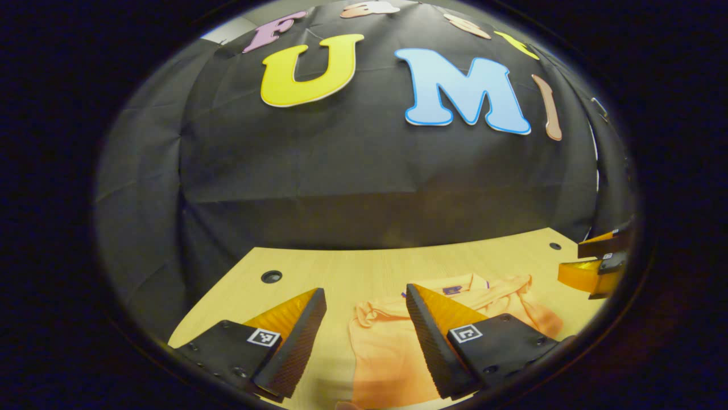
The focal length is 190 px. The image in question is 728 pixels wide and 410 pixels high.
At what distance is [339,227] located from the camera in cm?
49.6

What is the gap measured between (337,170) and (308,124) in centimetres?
16.5

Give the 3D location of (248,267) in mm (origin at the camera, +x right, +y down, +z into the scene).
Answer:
(-319, 179, 406)

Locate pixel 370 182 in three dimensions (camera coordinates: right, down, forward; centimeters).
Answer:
(1.6, -7.9, 45.3)

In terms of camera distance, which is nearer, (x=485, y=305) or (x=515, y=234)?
(x=485, y=305)

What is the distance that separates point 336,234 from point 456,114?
507mm

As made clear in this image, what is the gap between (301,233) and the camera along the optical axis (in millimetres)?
510

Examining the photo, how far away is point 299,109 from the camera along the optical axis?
402mm

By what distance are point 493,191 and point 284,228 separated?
2.083 ft

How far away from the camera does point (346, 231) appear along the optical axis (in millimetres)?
499

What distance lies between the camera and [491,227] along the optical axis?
0.475m

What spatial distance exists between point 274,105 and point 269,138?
0.391 feet

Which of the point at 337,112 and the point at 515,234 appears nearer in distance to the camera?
the point at 337,112

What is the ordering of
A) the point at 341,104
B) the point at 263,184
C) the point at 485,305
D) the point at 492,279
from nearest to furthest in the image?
the point at 485,305 → the point at 492,279 → the point at 341,104 → the point at 263,184

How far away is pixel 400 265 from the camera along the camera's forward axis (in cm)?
42.3

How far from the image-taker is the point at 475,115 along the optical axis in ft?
1.198

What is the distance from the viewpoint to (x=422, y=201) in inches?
18.17
